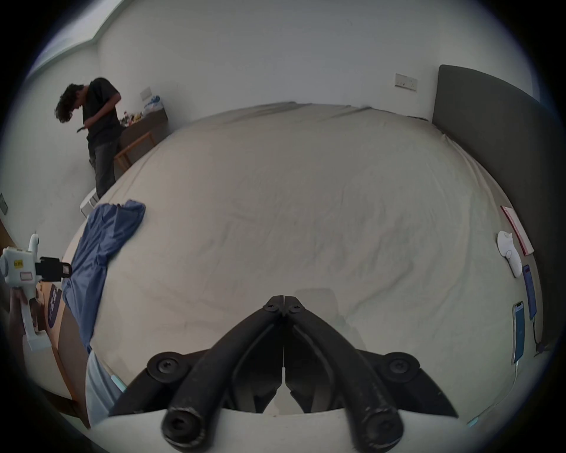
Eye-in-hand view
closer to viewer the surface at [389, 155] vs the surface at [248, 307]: The surface at [248, 307]
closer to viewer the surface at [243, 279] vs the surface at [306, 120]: The surface at [243, 279]
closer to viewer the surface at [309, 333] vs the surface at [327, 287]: The surface at [309, 333]
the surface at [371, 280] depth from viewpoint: 20.8 cm
